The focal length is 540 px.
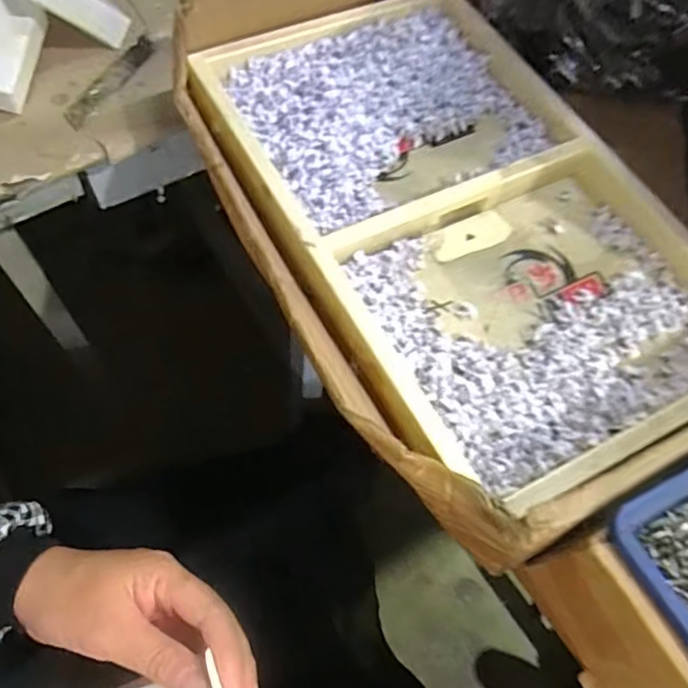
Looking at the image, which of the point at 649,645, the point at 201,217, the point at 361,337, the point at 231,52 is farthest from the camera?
the point at 201,217

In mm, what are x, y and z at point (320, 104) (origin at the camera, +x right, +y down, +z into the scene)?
(-16, -138, 337)

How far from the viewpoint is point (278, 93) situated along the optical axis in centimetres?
34.9

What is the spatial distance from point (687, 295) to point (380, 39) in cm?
24.4

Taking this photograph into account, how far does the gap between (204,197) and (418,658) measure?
3.332 ft

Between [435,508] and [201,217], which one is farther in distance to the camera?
[201,217]

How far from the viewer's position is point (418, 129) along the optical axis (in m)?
0.360

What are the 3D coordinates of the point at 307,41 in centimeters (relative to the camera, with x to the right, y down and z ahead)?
(-2.6, -19.2, 37.3)

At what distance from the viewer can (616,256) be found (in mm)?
330

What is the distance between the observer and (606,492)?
0.691 ft

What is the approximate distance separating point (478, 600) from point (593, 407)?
0.783 meters

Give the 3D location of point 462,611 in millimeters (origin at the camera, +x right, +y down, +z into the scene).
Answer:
(205, 468, 914)

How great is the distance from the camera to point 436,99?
37.3 centimetres

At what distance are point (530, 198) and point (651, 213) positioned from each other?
0.066m

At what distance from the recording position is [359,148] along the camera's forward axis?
1.111ft

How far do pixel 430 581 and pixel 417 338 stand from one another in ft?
2.564

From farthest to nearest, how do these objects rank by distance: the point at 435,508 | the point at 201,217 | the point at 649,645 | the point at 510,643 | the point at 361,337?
1. the point at 201,217
2. the point at 510,643
3. the point at 361,337
4. the point at 435,508
5. the point at 649,645

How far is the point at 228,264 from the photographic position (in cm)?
133.7

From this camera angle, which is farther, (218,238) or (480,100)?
(218,238)

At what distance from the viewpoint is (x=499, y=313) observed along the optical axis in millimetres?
304

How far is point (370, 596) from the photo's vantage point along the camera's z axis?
64.8 cm

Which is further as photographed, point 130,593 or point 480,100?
point 480,100

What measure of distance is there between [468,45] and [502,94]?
44mm
